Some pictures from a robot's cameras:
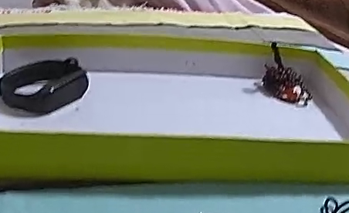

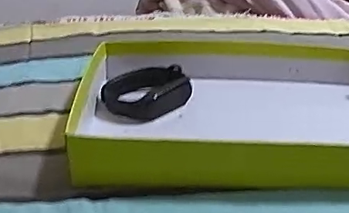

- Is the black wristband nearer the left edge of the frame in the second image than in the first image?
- No.
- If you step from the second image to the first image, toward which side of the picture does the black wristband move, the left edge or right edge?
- Left edge.
